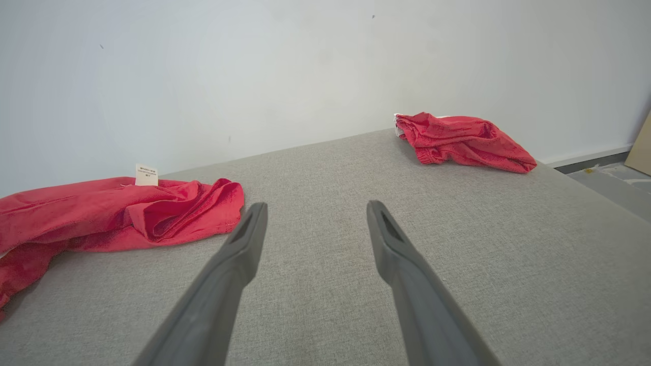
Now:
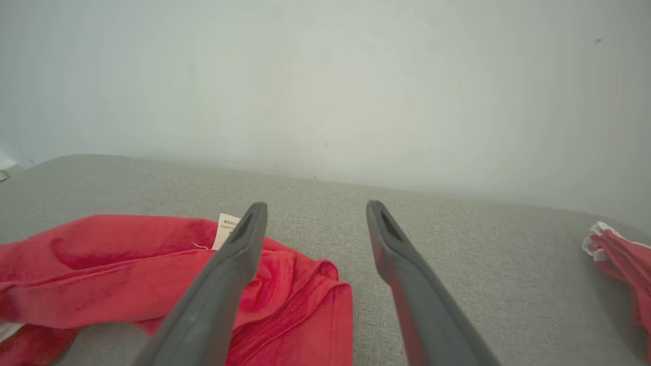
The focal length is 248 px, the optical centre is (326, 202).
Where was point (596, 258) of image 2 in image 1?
[399, 134]
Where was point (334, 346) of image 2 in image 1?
[231, 209]
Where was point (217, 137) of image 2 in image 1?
[133, 163]
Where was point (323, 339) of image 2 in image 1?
[224, 210]
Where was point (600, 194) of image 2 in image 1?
hidden
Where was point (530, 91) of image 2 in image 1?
[348, 62]
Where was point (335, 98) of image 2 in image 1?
[221, 102]
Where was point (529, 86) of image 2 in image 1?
[346, 59]
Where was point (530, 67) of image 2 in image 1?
[341, 47]
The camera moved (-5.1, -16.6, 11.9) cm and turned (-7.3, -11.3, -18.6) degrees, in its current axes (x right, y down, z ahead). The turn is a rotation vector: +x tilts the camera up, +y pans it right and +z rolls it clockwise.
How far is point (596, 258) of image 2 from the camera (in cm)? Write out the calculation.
Same point in image 1: (399, 134)
Lens distortion: too large to triangulate
Estimated depth ≈ 25.4 cm
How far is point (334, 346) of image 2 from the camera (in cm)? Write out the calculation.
Same point in image 1: (231, 209)
Lens distortion: small
Without the rotation = (231, 209) rotated by (7.3, 11.3, 18.6) degrees = (290, 156)
Parallax in y = 156 − 346 = -190 px
Pixels from centre = 156 − 202 = -46 px
Depth = (focal length × move down − pixels from centre × move ahead) / parallax = (248 × (-16.6) − (-46) × 11.9) / (-190) = (-4116.8 − (-547.4)) / (-190) = -3569.4 / (-190) = 18.8 cm
